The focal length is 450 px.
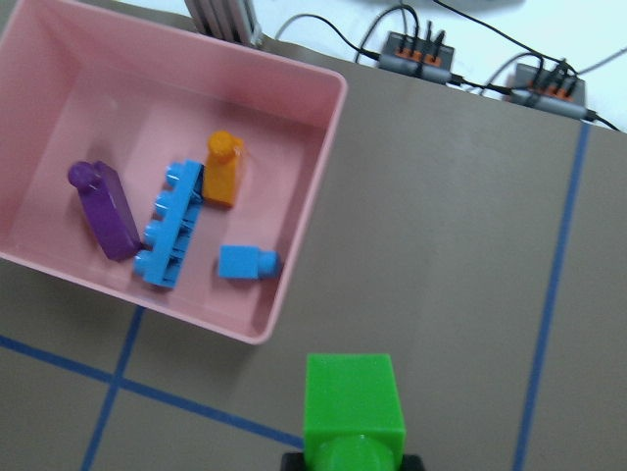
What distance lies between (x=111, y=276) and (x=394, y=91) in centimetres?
36.3

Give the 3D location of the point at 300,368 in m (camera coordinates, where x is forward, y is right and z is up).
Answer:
(0.448, -0.014, -0.133)

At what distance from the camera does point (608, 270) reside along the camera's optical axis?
0.46 metres

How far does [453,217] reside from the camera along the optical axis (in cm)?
47.4

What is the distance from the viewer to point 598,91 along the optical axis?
0.61 metres

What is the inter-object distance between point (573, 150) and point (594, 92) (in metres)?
0.19

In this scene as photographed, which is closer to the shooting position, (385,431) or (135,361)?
(385,431)

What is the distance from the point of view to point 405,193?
18.89 inches

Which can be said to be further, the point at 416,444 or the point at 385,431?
the point at 416,444

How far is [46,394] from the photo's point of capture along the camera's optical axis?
1.473 feet

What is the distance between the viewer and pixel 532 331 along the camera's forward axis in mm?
449

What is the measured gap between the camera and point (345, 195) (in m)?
0.48

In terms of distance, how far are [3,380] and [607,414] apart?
0.59 metres

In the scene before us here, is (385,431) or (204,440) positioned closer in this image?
(385,431)

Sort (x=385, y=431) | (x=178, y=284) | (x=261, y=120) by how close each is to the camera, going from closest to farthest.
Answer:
1. (x=385, y=431)
2. (x=178, y=284)
3. (x=261, y=120)

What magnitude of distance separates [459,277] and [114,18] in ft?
1.36

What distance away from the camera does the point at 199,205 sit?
0.48 meters

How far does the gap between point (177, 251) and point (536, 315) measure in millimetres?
367

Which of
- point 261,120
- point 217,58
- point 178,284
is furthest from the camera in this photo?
point 261,120

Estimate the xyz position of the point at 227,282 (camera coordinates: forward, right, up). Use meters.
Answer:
(0.468, -0.090, -0.050)

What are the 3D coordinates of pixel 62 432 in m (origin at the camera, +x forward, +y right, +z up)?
(0.442, -0.247, -0.194)

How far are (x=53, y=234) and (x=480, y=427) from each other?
47.7 centimetres

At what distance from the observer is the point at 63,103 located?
50.7 cm
